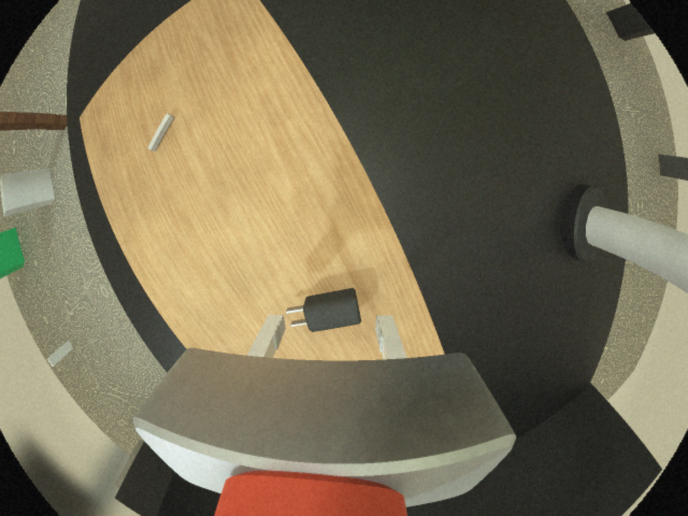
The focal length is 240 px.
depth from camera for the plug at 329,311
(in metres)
Looks like 0.169m.

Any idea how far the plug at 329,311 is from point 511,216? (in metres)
~0.178m

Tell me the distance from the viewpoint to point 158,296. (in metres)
It's about 0.190m away.

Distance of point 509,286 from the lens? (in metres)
I'd say 0.198m.

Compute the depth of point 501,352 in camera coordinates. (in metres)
Roughly 0.225m.

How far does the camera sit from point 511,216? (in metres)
The depth is 0.177m.

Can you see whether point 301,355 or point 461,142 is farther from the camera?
Point 301,355 is further.

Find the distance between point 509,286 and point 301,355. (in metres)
0.215m

